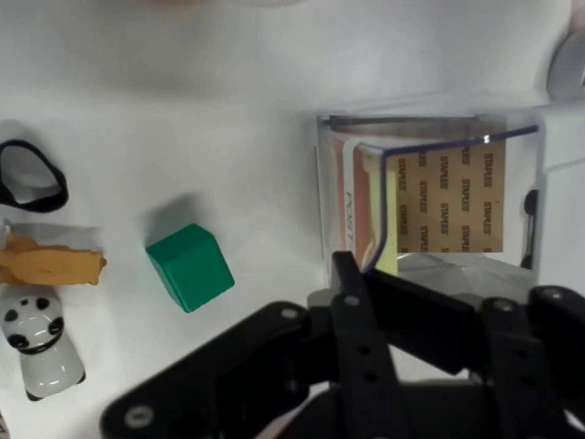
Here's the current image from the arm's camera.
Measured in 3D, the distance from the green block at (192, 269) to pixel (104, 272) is 46 millimeters.
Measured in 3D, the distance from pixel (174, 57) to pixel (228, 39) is 31 millimeters.
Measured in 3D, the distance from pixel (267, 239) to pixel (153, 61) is 117 millimeters.
